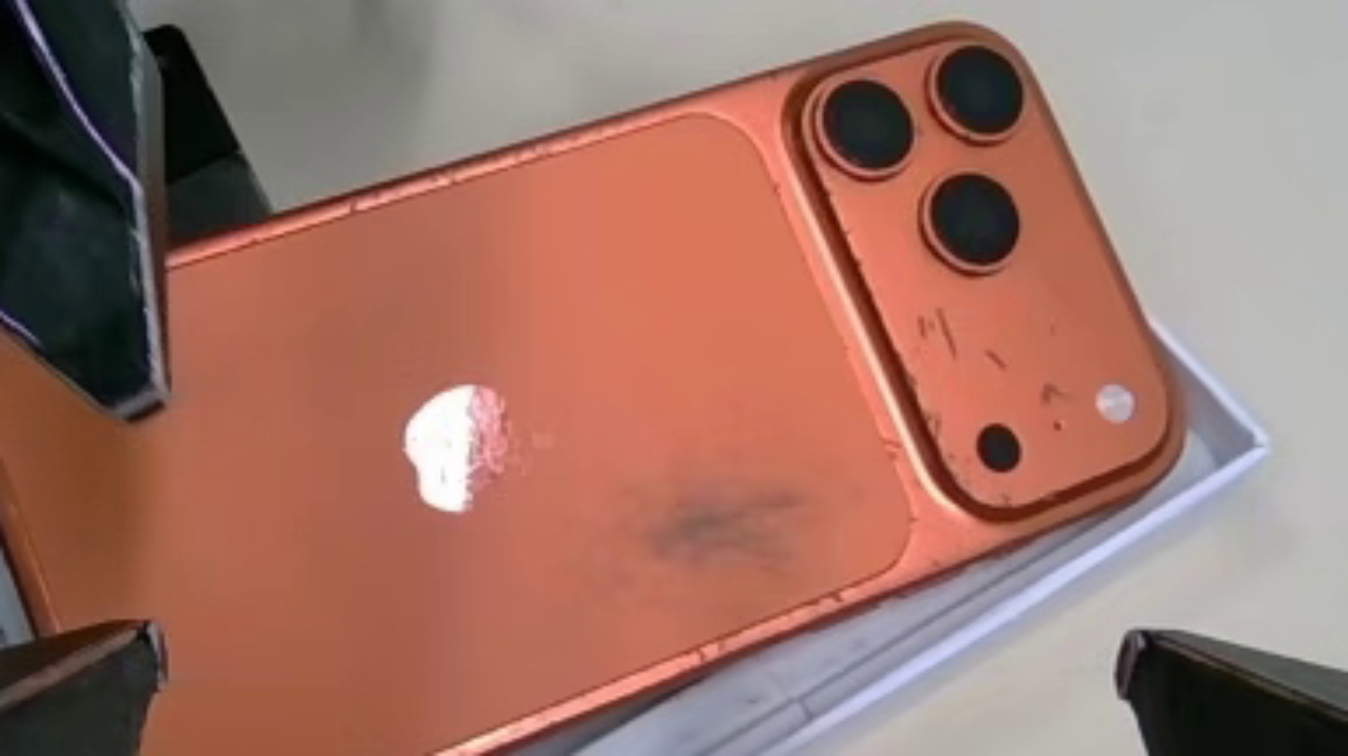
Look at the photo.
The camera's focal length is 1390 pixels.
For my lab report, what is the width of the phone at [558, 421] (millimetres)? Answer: 76 millimetres.
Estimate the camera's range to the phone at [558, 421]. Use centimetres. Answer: 18.3 centimetres.
